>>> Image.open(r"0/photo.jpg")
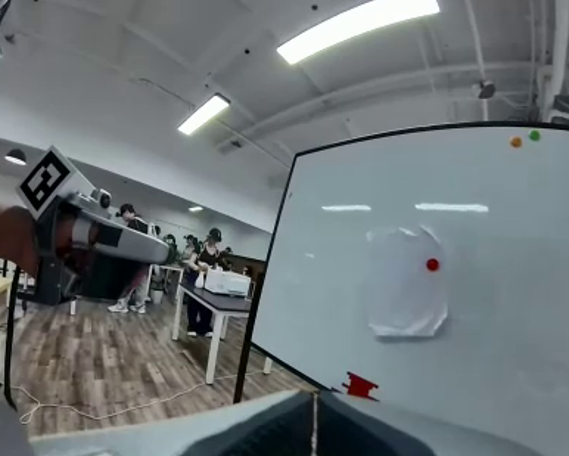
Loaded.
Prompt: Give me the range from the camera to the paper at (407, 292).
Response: 0.51 m

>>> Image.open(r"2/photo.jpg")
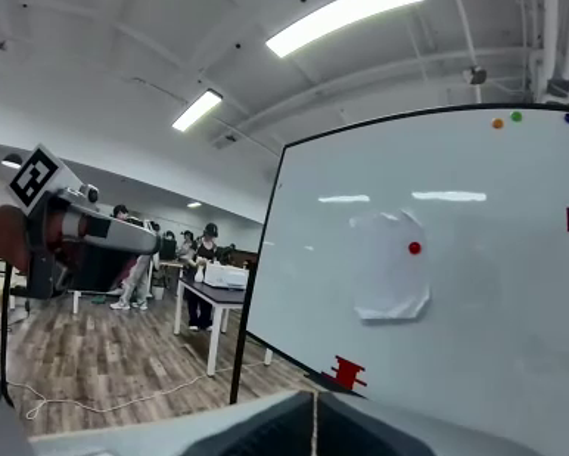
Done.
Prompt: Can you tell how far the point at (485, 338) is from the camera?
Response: 0.33 m

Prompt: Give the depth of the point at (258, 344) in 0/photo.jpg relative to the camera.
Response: 0.88 m

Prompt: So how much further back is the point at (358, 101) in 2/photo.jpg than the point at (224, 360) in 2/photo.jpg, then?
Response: 0.81 m

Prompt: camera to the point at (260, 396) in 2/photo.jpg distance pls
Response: 1.62 m

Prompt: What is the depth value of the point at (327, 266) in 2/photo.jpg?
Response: 0.72 m

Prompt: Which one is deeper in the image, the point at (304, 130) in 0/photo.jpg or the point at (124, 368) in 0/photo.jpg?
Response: the point at (304, 130) in 0/photo.jpg

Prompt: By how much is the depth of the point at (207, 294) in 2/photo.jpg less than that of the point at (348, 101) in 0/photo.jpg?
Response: 0.79 m

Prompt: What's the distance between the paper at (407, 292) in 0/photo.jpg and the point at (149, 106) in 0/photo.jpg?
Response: 5.42 m

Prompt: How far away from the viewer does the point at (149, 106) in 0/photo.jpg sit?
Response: 4.16 m

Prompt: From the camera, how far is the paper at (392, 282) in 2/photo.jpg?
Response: 0.53 m

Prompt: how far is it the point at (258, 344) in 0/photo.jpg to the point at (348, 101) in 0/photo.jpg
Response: 3.24 m

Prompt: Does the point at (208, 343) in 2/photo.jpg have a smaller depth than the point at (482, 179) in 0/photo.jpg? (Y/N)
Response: N

